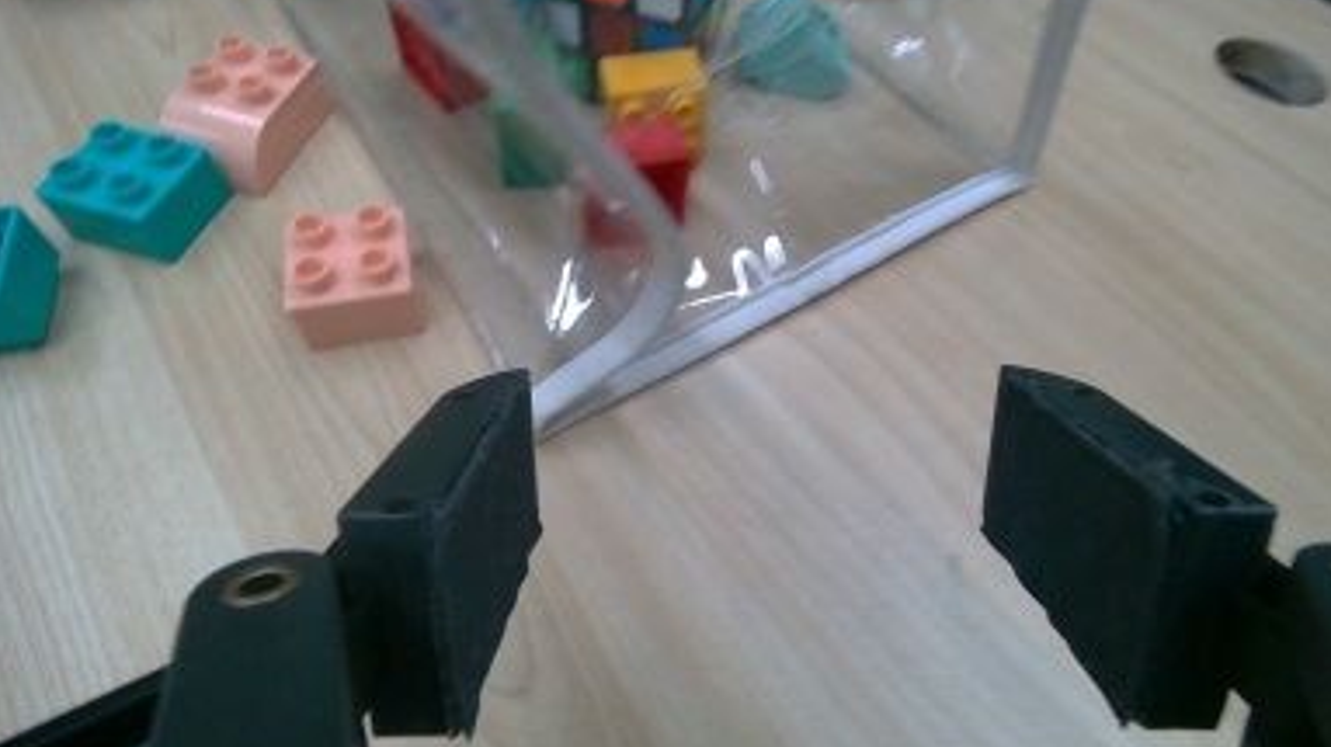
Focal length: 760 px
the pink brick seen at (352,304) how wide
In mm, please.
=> 30 mm
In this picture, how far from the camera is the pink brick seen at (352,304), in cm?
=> 19.6 cm
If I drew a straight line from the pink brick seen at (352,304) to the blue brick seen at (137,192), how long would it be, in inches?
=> 2.7 in
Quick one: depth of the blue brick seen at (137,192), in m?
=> 0.203 m
